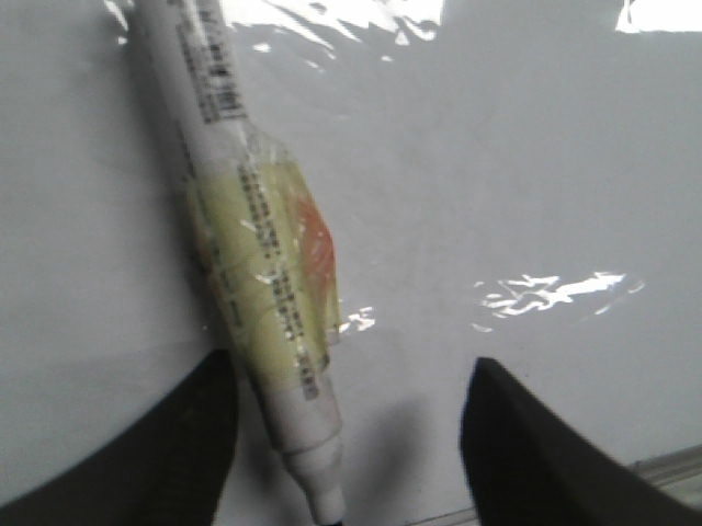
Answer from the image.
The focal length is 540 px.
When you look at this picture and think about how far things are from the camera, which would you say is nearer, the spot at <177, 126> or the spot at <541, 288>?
spot at <177, 126>
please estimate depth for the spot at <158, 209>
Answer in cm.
12.4
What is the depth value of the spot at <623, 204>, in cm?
17.4
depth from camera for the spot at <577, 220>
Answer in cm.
16.7
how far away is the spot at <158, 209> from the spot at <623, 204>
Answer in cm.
14.0
